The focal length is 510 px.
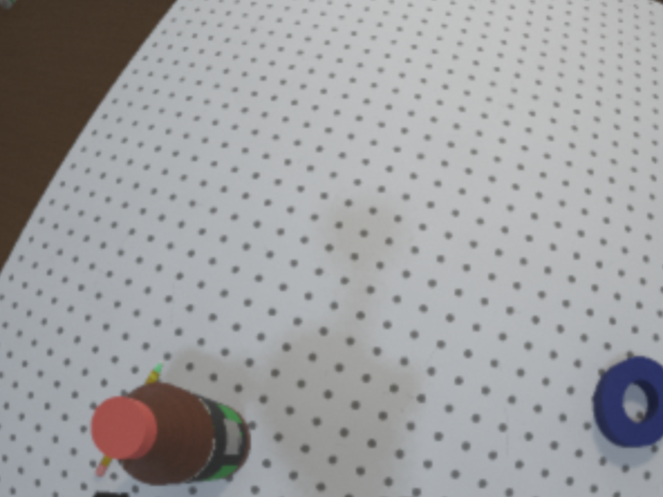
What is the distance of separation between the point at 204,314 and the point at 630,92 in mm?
464

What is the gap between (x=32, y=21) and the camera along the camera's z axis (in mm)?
1602

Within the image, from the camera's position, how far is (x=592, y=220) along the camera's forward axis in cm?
39.3

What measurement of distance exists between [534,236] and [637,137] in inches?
6.54

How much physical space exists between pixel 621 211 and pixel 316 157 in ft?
0.896

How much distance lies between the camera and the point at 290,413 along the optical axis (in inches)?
13.91

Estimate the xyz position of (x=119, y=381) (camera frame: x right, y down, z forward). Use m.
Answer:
(-0.169, 0.106, 0.372)

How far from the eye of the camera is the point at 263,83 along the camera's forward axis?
1.570 ft

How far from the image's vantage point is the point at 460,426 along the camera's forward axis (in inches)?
13.36

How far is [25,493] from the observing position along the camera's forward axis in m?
0.337

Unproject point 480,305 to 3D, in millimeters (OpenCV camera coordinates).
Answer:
(114, 42, 374)

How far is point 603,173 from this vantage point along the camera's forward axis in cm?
41.0

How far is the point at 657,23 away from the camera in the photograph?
0.485 m
